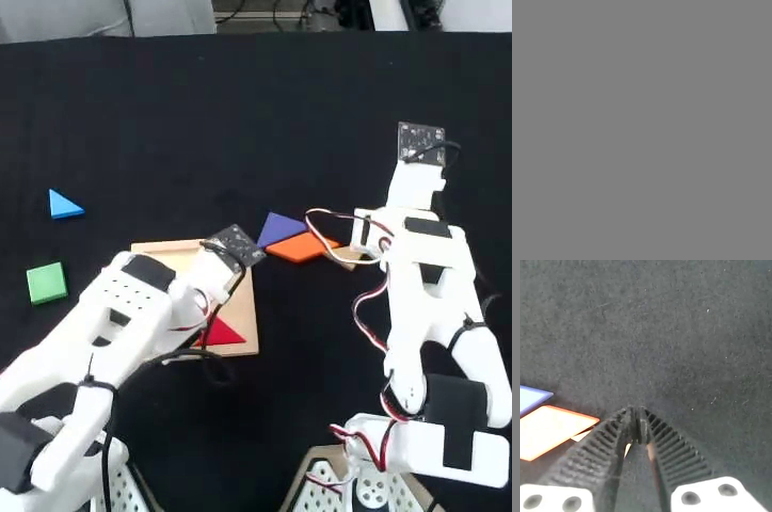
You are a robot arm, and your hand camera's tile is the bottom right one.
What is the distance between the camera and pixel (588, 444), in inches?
3.9in
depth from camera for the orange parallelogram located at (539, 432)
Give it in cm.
14.9cm
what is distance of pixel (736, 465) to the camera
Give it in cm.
14.9cm
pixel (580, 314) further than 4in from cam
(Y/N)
Y
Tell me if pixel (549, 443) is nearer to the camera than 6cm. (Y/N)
N
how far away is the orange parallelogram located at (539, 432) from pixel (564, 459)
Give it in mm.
66mm
